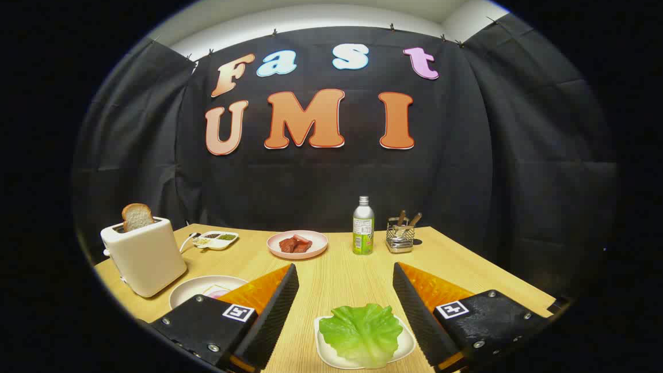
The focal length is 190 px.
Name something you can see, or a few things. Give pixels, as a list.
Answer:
- leafy greens [361, 332]

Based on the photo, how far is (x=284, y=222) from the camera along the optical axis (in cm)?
86.8

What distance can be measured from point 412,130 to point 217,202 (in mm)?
1083

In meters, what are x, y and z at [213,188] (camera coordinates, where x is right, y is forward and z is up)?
(-0.667, 0.921, -0.010)

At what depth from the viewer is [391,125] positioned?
2.470 feet

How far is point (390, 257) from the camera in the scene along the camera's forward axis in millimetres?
500

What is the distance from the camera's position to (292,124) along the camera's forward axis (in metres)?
0.81

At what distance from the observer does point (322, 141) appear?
80.1 centimetres

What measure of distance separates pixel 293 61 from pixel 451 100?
2.758ft

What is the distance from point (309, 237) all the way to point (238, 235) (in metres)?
0.30

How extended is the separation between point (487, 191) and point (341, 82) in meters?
0.90

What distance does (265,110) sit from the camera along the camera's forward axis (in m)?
0.82

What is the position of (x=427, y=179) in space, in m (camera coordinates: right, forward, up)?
(0.426, 0.760, 0.038)

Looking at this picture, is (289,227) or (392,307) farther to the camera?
(289,227)

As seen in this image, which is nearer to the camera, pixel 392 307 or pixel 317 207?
pixel 392 307

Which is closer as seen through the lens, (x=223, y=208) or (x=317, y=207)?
(x=317, y=207)

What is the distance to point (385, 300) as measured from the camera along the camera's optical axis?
0.30 m

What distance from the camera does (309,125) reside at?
79.7 cm
